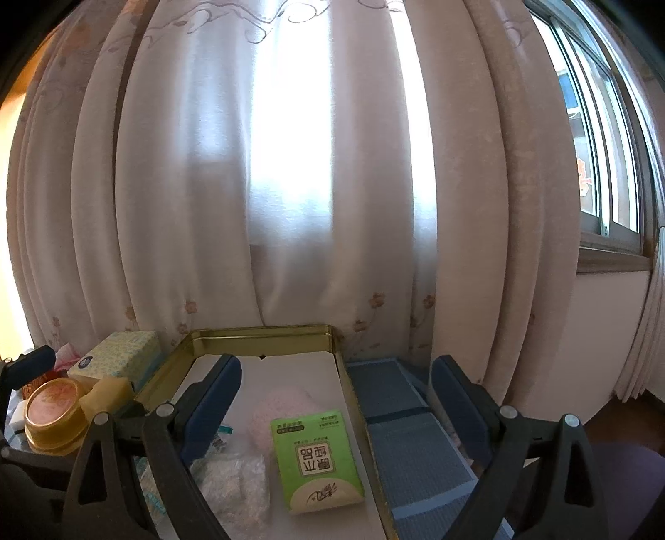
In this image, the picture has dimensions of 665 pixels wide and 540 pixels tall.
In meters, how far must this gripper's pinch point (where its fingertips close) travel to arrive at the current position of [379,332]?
0.20

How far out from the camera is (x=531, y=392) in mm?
249

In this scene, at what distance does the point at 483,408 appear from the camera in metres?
0.07

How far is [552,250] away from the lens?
0.681ft

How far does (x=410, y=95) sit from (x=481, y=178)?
14.9cm

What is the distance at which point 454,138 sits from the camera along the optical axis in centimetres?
16.4

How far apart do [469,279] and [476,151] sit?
10.4 centimetres

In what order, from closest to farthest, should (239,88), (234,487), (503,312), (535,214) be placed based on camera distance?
(234,487), (535,214), (503,312), (239,88)

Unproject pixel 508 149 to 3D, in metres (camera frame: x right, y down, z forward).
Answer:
(0.135, -0.108, 0.146)

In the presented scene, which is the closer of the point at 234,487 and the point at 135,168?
the point at 234,487

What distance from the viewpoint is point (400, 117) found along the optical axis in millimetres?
227

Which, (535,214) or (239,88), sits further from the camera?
(239,88)

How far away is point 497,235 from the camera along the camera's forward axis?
0.544 ft

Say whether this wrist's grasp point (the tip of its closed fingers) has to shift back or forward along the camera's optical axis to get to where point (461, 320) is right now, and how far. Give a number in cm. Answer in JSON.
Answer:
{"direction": "forward", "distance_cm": 7.4}

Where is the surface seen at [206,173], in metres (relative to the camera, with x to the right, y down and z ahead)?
(-0.141, -0.124, 0.234)

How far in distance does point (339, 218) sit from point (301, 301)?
0.11 meters

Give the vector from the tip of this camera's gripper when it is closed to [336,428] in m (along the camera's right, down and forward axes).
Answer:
(-0.001, 0.059, 0.024)

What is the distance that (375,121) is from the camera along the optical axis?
0.23 meters

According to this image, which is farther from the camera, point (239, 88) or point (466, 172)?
point (239, 88)

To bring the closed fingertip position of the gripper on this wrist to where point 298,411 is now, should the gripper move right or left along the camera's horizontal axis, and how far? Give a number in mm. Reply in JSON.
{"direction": "left", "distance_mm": 32}

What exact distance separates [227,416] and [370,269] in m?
0.22

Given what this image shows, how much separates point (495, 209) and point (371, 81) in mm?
188

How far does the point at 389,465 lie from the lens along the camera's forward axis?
0.17 m

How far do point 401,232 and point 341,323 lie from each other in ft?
0.43

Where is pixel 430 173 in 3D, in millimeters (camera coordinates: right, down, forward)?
(110, -132, 263)

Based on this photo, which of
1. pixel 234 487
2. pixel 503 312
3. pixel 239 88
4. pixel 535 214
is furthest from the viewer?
pixel 239 88

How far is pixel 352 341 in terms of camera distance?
31.9 centimetres
